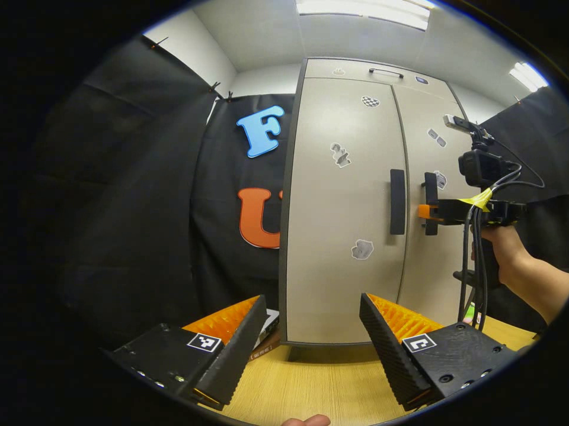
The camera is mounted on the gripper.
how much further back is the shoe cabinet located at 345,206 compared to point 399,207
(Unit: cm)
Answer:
4.9cm
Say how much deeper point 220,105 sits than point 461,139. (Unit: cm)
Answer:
58.8cm
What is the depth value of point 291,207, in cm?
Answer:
36.7cm
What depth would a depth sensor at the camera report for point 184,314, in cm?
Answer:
65.4cm
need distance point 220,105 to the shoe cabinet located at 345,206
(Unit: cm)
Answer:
100.9cm
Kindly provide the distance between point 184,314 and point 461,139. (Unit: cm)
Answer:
123.7cm
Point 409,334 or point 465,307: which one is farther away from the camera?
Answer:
point 465,307
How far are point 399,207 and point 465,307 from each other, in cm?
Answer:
39.9cm
